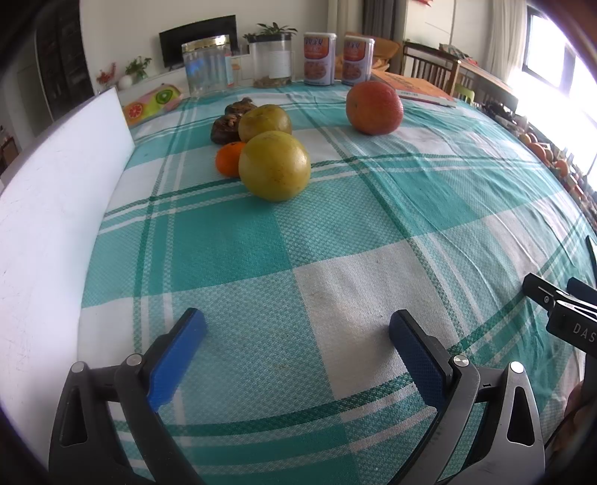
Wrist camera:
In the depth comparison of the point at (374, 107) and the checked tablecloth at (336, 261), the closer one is the checked tablecloth at (336, 261).
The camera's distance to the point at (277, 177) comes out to 0.142 meters.
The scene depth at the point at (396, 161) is 0.203 meters.
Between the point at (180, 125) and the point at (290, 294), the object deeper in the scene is the point at (180, 125).
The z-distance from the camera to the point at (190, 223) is 0.155 meters.
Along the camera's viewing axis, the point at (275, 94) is 0.335 meters out.
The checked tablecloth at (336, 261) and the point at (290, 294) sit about 0.034 meters from each other.
